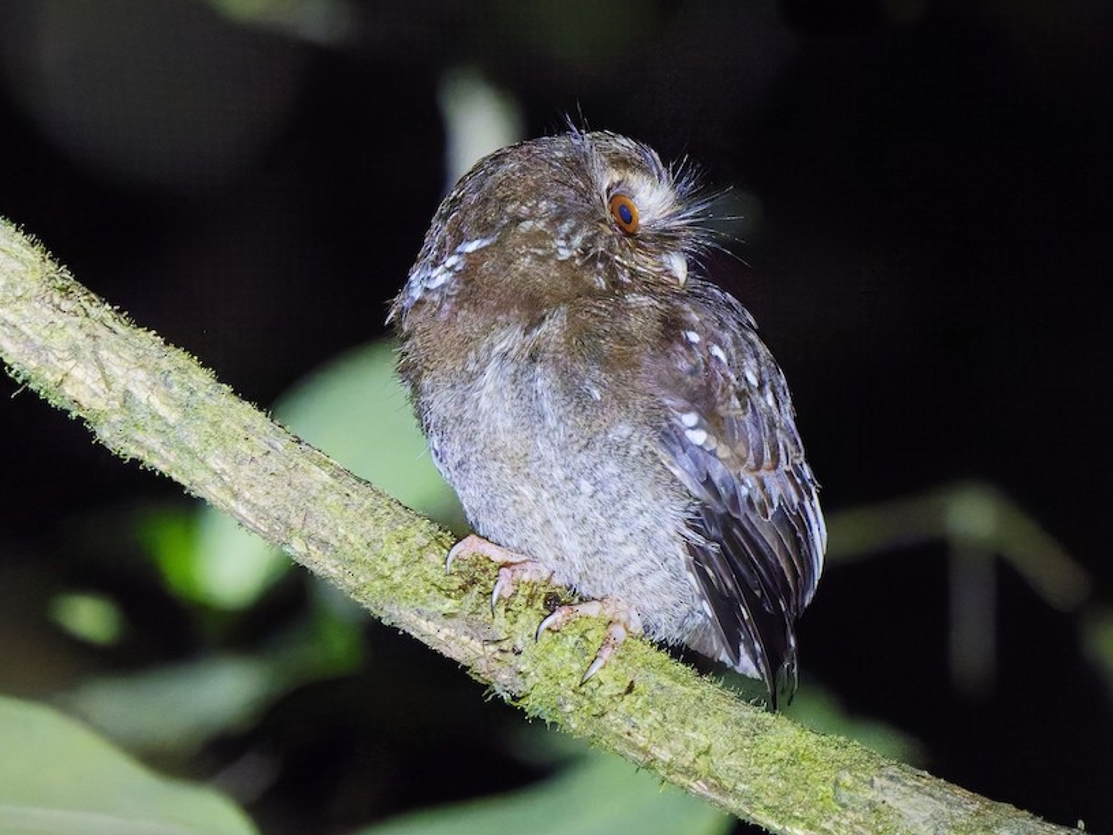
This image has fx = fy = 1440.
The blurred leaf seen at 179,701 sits 37 cm from the camera.
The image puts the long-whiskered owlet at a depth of 30 cm.
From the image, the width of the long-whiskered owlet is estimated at 7 cm.
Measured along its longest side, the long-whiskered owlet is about 13 cm.
